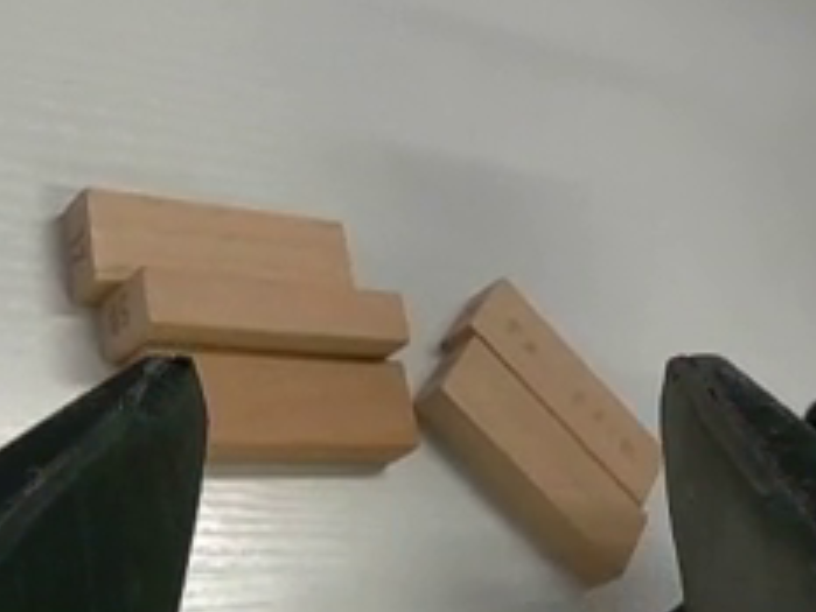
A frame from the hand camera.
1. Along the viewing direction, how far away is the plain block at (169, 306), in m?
Close to 0.316 meters.
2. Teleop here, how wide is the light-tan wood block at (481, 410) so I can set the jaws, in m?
Something like 0.029 meters.
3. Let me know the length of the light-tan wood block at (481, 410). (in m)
I make the light-tan wood block at (481, 410) about 0.075 meters.
